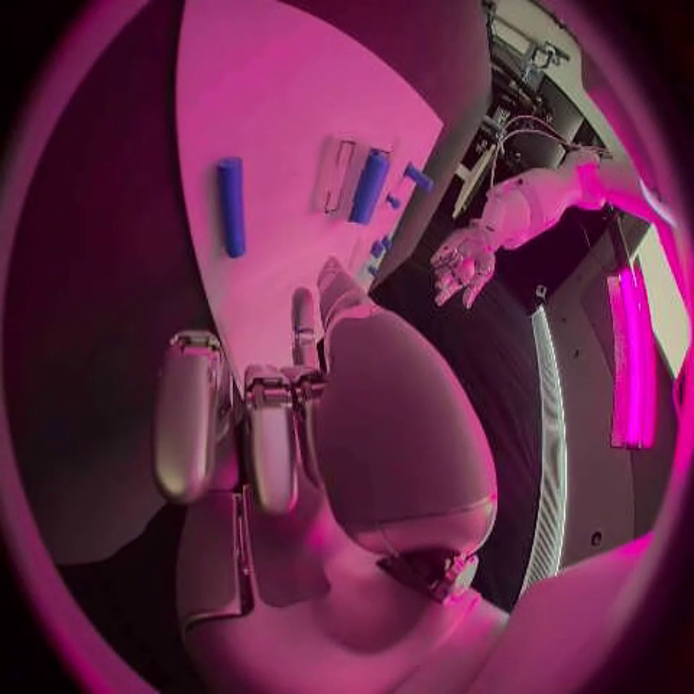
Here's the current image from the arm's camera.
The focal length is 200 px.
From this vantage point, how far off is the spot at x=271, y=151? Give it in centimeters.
9.6 cm

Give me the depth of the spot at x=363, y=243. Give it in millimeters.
297 mm

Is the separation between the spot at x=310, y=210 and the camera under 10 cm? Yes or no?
no

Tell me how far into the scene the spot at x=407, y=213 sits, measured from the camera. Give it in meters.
0.387 m

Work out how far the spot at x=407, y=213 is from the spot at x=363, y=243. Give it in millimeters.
181 mm

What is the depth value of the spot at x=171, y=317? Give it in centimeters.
10.9 cm

